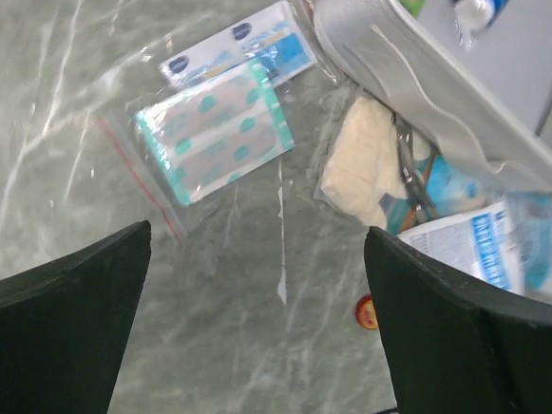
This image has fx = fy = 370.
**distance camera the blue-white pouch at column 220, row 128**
roughly 24.0 centimetres

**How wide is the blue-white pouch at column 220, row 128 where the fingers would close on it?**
roughly 8.9 centimetres

